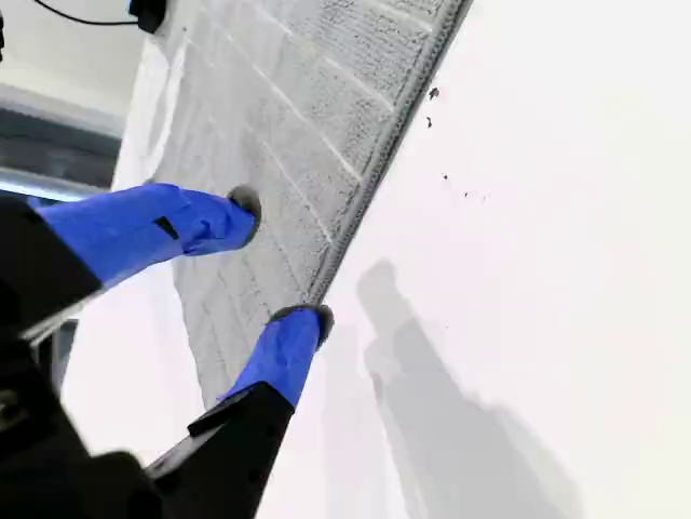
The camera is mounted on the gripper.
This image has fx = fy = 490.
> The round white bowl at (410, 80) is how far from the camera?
This image doesn't seem to have a round white bowl in it.
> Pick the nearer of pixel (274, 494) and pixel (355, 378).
pixel (355, 378)
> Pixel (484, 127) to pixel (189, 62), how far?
approximately 12.4 inches
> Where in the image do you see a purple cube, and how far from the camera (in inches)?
I don't see any purple cube in this image.
